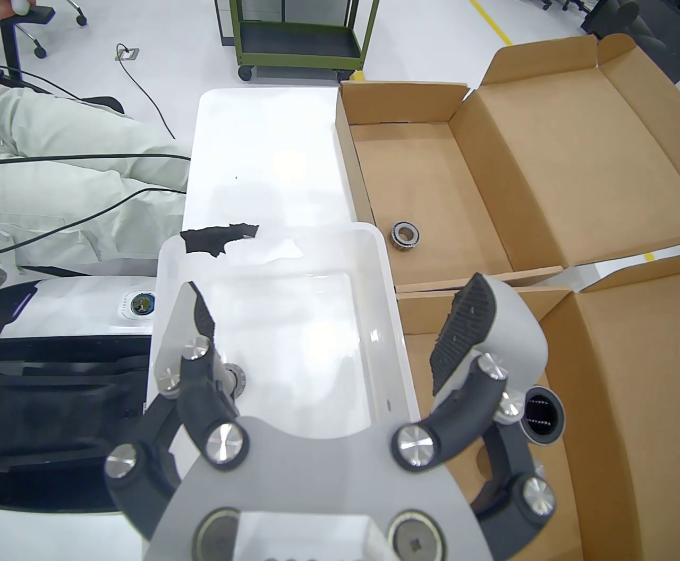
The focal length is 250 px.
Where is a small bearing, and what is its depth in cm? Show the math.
Position in the image: (405, 236)
Endpoints: (390, 236), (419, 236)
Size in the image = 419 - 390 = 29 px
Actual size: about 3.8 cm
Distance from the camera = focal length * actual size / size in the image = 250 * 3.8 / 29 = 32.8 cm
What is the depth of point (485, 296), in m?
0.086
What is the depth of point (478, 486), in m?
0.243
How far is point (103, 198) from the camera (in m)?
0.453
